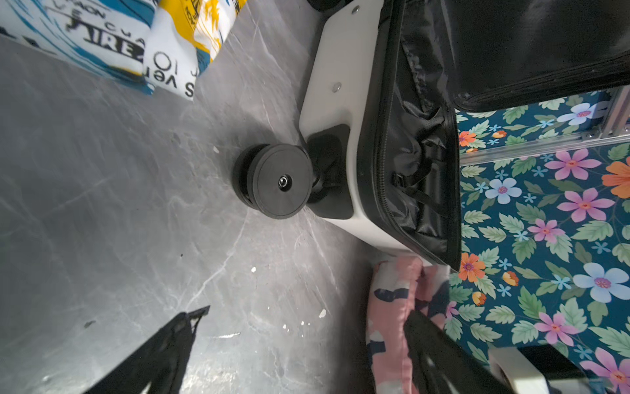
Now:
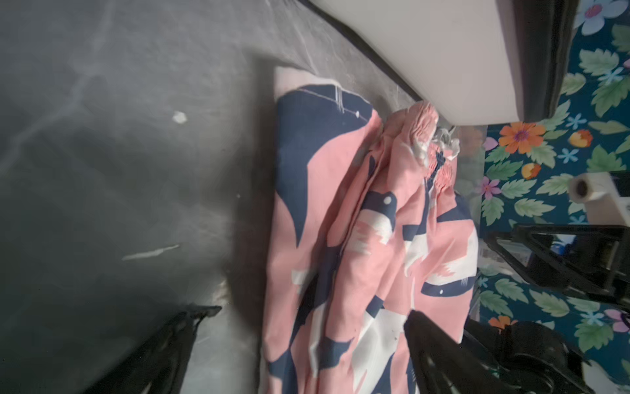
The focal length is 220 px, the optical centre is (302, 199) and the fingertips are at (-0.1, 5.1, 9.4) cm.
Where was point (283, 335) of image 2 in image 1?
out of view
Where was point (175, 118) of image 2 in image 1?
[252, 270]
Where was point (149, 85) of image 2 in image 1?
[246, 257]
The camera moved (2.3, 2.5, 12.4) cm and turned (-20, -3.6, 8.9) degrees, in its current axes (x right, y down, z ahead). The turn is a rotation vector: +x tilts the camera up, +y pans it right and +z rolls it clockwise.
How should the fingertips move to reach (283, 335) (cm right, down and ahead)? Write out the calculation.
Same point in image 1: out of view, so can't triangulate
Depth by eye ≈ 11.3 cm
Right of the camera ≈ -1.0 cm
Down from the camera ≈ 6.5 cm
Offset = (right, down, depth) - fingertips = (-1.0, 6.5, 11.3) - (-0.1, 5.1, 9.4) = (-0.9, 1.4, 1.9) cm
Between the fingers? no
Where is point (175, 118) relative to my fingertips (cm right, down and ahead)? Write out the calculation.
Same point in image 1: (252, 270)
Lens distortion: small
With the camera's turn undone = (252, 270) rotated by (20, 3.6, -8.9) degrees = (274, 196)
Parallax in x = 274 - 175 = 99 px
Pixels from centre = 274 - 302 = -28 px
Depth = (focal length · move right - pixels from centre · move ahead) / parallax = (220 · 2.3 - (-28) · 12.4) / 99 = (506 - (-347.2)) / 99 = 853.2 / 99 = 8.6 cm
Right of the camera ≈ -5.0 cm
Down from the camera ≈ -3.0 cm
Offset = (right, down, depth) - fingertips = (-5.0, -3.0, 8.6) - (-0.1, 5.1, 9.4) = (-4.9, -8.1, -0.8) cm
Between the fingers? no
